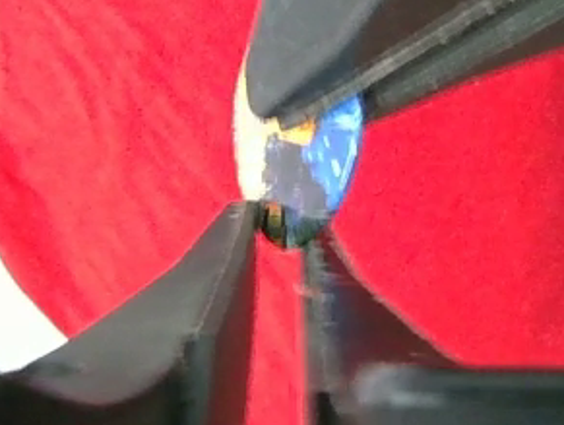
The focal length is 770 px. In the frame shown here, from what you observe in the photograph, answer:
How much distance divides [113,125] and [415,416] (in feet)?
1.223

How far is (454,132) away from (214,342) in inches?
9.36

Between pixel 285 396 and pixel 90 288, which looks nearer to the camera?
pixel 285 396

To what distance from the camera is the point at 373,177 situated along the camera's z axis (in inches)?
12.88

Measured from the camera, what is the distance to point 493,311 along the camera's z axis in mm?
312

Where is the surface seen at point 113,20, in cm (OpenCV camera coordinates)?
(-8.5, -9.7, 37.9)

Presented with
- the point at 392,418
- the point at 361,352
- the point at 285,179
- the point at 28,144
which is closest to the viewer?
the point at 392,418

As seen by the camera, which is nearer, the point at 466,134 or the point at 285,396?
the point at 285,396

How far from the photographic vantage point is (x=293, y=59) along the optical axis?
0.371 feet

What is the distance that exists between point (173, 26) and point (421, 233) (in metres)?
0.154

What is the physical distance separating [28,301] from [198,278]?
14.37 inches

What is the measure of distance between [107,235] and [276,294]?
317 millimetres

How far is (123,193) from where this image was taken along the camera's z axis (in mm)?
395

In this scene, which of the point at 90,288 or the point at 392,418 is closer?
the point at 392,418

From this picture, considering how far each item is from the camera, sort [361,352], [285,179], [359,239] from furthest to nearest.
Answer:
[359,239] → [285,179] → [361,352]

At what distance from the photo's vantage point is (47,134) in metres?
0.413

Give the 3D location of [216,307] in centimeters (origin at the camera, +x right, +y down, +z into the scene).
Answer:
(-0.8, 1.2, 9.6)

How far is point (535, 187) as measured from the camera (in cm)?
29.5

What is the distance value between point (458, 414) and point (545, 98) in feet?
0.905

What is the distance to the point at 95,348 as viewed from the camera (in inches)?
3.26

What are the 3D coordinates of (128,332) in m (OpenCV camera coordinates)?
(-0.017, 0.013, 0.088)

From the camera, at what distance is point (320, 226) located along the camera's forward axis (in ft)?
0.421

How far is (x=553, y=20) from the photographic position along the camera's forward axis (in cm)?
11.2
